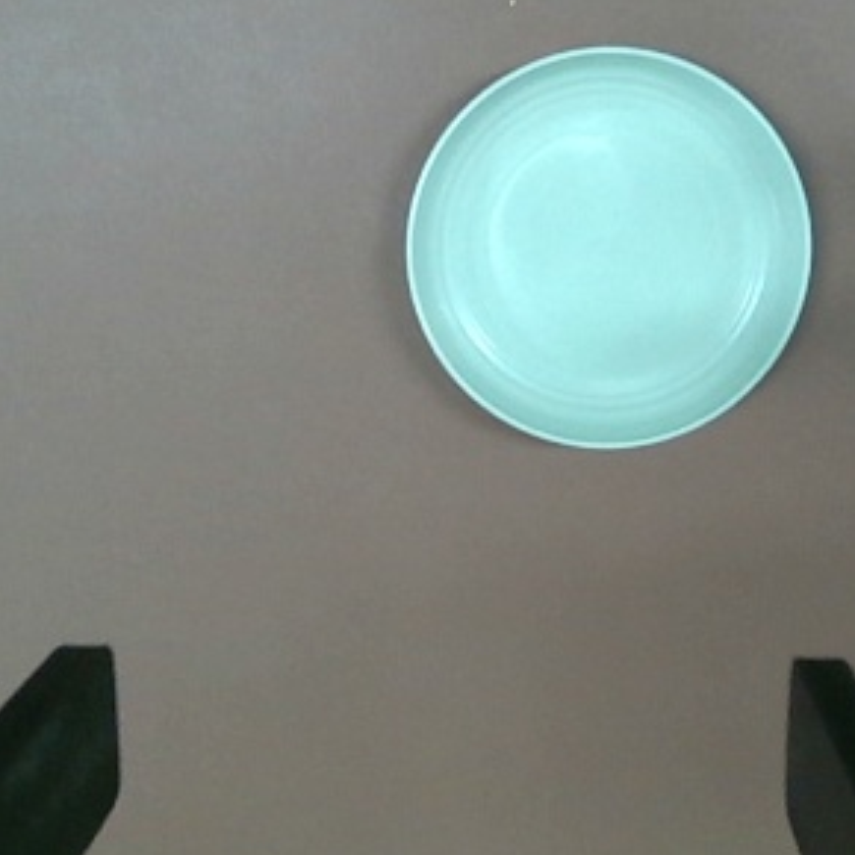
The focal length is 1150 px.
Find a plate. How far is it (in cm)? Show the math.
Pixel: (611, 216)
Opposite edges: (408, 247), (809, 247)
Apparent span = 809 - 408 = 401 px
Physical span ≈ 18.1 cm
Depth = focal length · physical span / apparent span = 1150 · 18.1 / 401 = 51.9 cm
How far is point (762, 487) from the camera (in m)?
0.548
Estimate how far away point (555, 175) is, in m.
0.527
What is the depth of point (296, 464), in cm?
55.5
